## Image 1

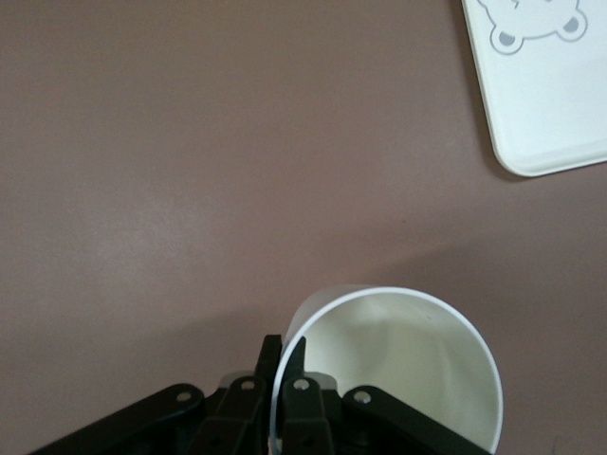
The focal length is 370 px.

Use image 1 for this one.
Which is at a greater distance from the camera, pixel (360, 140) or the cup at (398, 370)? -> Farther: pixel (360, 140)
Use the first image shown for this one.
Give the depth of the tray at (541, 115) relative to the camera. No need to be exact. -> The tray at (541, 115) sits about 34 cm away.
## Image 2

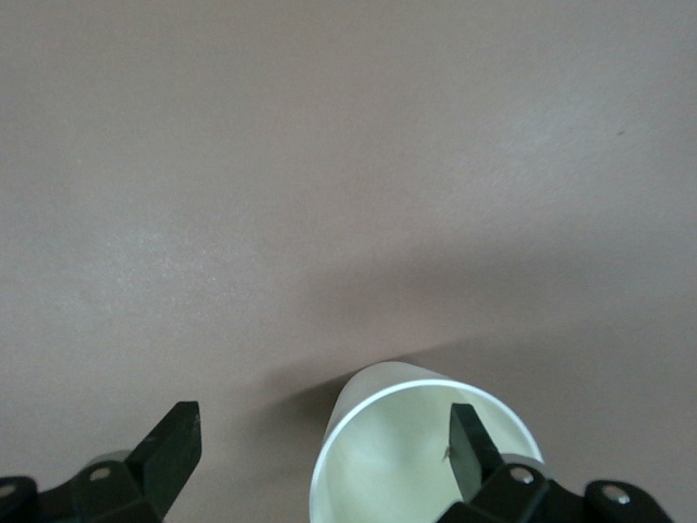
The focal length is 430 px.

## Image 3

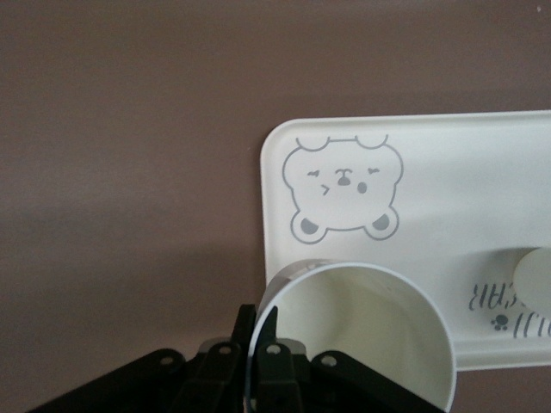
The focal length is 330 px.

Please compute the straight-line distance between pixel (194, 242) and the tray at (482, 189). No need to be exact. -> Close to 25 cm.
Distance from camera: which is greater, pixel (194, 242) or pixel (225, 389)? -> I'd go with pixel (194, 242).
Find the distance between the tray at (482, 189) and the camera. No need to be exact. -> Maybe 29 cm.
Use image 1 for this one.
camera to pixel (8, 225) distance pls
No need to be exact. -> Roughly 33 cm from the viewpoint.
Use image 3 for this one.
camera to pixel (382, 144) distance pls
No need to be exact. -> 28 cm, roughly.
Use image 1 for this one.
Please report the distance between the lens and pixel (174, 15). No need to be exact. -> About 34 cm from the camera.
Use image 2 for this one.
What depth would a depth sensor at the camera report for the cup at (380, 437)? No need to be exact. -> Roughly 21 cm.
